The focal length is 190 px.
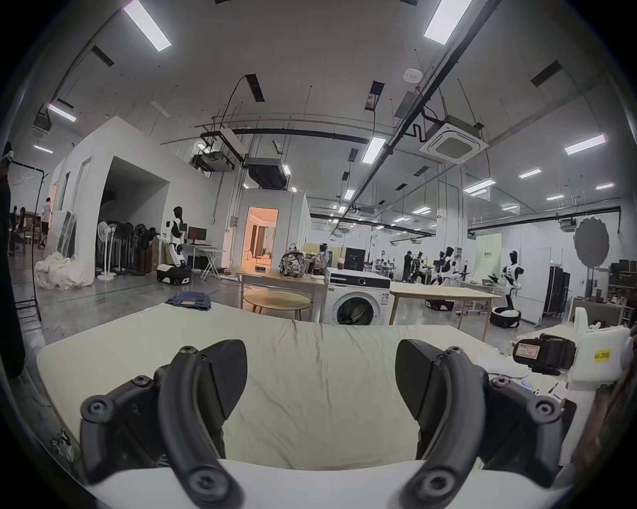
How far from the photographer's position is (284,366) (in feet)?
2.031

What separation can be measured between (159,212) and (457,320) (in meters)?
7.500

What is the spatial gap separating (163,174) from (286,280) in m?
4.562

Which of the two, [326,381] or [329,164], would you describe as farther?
[329,164]

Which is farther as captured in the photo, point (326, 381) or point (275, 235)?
point (275, 235)

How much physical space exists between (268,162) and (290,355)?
556.0cm

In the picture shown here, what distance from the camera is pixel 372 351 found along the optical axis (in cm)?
81.5

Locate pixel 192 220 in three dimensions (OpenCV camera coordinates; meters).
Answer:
(-3.898, -1.058, 4.927)

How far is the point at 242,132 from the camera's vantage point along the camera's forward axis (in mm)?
3762

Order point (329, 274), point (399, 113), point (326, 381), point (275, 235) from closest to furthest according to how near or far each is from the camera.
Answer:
1. point (326, 381)
2. point (329, 274)
3. point (399, 113)
4. point (275, 235)

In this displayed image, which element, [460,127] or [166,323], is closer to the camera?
[166,323]

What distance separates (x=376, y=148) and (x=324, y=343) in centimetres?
414.0

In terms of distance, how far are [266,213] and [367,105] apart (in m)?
5.085

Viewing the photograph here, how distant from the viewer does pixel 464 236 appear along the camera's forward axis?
18.894 feet

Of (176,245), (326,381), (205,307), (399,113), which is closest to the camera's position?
(326,381)

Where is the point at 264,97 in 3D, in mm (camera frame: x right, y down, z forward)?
(-1588, -4643, 4142)

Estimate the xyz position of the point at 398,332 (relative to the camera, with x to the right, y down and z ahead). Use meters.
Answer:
(0.499, 0.490, 1.060)

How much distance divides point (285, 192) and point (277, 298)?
215.26 inches

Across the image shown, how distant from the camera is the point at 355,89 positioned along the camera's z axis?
3634 mm

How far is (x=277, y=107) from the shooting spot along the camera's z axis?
15.100 feet

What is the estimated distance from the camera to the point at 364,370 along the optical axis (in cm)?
64.4

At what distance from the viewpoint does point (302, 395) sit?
0.475 m

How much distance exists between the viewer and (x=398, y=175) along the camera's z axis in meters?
8.039
